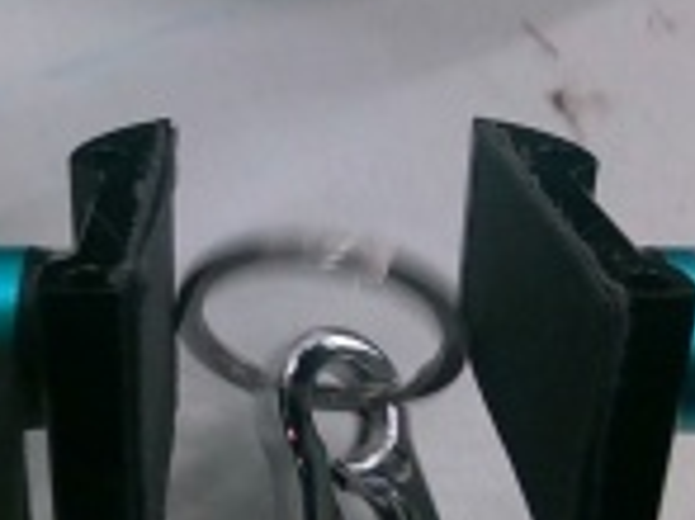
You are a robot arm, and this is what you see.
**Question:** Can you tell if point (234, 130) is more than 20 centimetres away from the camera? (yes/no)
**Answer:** no

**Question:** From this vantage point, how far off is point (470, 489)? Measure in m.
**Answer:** 0.135

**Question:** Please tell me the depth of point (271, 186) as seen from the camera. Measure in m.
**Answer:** 0.143

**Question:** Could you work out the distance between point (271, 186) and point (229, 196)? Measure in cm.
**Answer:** 0.7

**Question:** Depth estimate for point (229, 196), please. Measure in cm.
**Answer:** 13.9

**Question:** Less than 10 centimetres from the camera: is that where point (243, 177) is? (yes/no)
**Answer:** no

